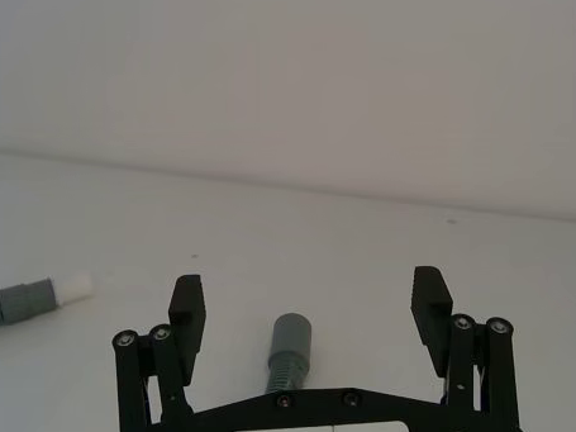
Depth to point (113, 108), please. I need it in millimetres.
about 605 mm
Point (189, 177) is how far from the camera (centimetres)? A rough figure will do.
about 60 cm
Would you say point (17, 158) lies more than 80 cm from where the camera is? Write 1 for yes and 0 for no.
0
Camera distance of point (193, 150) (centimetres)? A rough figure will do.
about 62 cm
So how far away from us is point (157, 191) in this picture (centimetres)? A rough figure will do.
about 57 cm
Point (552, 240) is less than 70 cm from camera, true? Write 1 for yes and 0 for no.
1
